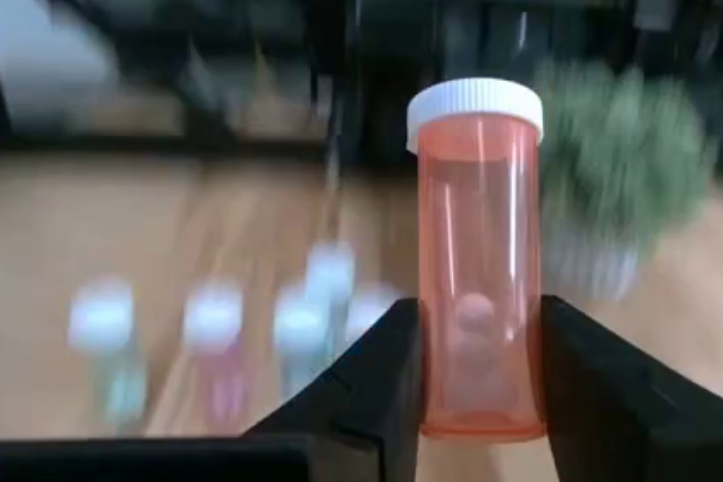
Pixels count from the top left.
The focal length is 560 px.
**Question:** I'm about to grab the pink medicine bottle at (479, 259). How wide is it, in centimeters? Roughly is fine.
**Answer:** roughly 2 centimeters

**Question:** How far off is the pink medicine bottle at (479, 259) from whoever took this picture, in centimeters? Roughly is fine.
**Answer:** roughly 10 centimeters

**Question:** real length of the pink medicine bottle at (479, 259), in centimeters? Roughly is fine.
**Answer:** roughly 6 centimeters

